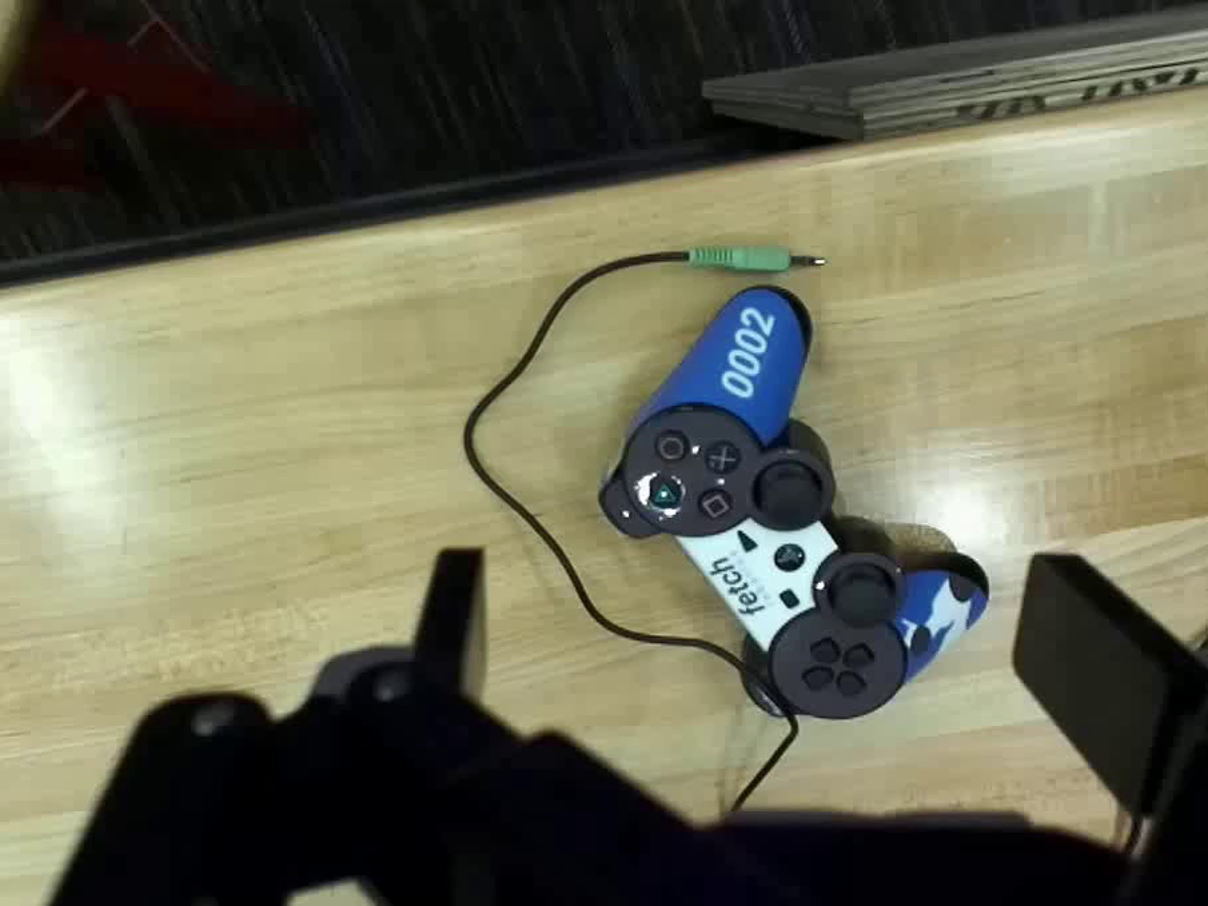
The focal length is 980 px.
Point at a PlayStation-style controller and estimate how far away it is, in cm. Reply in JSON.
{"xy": [850, 605], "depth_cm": 32.8}
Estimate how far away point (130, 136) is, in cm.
109.5
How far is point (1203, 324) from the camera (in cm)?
35.6
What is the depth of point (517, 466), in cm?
36.7
